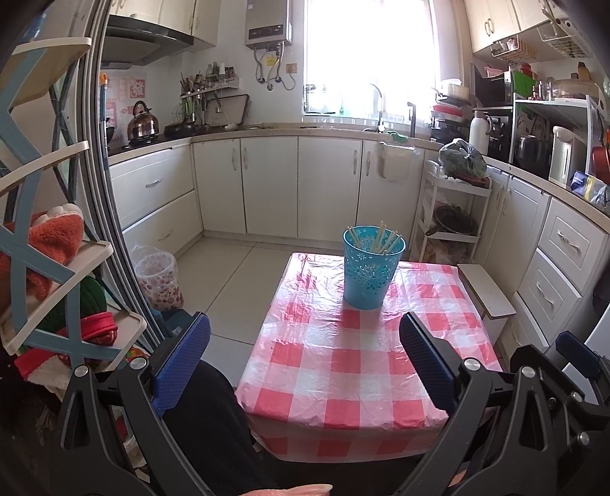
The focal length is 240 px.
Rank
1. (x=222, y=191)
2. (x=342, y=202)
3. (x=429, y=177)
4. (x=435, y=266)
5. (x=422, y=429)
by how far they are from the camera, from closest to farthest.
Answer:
(x=422, y=429)
(x=435, y=266)
(x=429, y=177)
(x=342, y=202)
(x=222, y=191)

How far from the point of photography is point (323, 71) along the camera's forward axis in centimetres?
148.3

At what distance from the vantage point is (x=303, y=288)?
0.578 metres

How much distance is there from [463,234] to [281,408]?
1.228 meters

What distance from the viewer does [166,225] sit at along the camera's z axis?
4.143ft

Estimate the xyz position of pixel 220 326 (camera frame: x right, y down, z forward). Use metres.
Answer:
(-0.378, 0.359, 0.987)

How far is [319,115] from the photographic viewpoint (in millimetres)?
1640

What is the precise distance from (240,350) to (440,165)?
1.339 meters

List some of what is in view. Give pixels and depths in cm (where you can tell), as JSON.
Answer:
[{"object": "cream shelf rack", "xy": [57, 267]}, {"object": "small bin", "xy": [158, 277], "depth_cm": 89.3}, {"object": "counter", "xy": [280, 133], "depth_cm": 125.2}, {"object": "teal perforated holder", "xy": [373, 267], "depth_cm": 44.7}]

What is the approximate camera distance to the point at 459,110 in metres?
1.096

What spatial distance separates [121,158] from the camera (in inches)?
32.04

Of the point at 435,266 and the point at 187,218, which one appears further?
the point at 187,218

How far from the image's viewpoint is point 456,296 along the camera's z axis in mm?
531

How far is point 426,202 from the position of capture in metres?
1.180

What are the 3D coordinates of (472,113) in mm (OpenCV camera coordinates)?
(1177, -933, 1103)

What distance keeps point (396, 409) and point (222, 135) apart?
1.555 meters

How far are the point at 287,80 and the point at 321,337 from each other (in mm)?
1848
